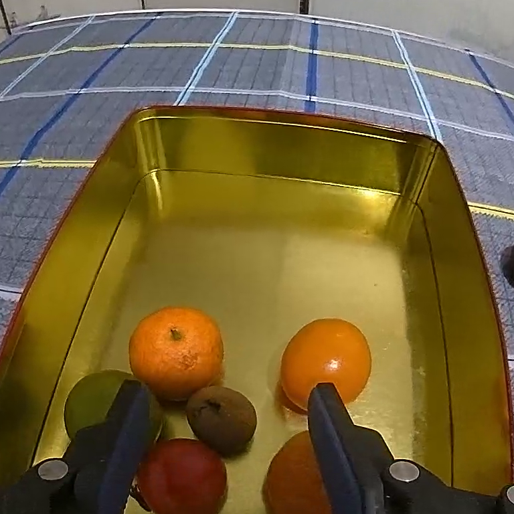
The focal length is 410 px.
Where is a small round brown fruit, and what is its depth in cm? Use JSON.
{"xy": [222, 417], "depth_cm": 13.9}
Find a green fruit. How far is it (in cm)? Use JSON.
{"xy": [88, 403], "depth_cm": 13.4}
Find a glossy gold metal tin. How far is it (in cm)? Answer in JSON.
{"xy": [270, 221], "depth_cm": 22.4}
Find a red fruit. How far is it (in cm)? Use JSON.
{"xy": [181, 478], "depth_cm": 12.3}
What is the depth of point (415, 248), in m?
0.21
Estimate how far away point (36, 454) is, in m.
0.15
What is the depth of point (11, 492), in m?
0.07
